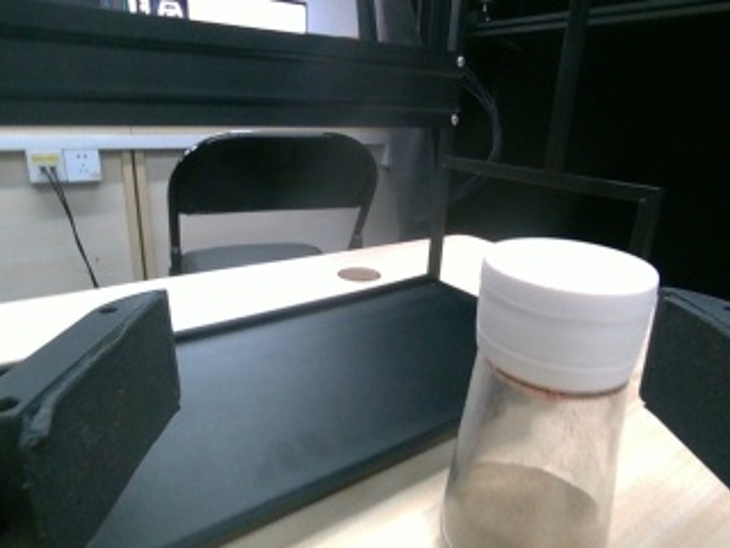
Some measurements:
Prompt: Does the spot at pixel (236, 478) sit beyond the 20 centimetres mark from the camera?
1: No
2: Yes
Response: 2

Prompt: Please estimate how far the spot at pixel (537, 44) lies from the spot at pixel (236, 478).
1: 320 centimetres
2: 31 centimetres
3: 147 centimetres
4: 67 centimetres
Response: 3

Prompt: Q: distance between the spot at pixel (416, 398) and the spot at pixel (115, 90)?
1: 43 centimetres
2: 27 centimetres
Response: 2

Prompt: need distance the spot at pixel (46, 325) to the spot at pixel (190, 106)
1: 9 centimetres
2: 5 centimetres
3: 15 centimetres
4: 27 centimetres
Response: 4

Prompt: How far is the spot at pixel (416, 398) from where the picture was taken?
1: 18 centimetres
2: 34 centimetres
Response: 2

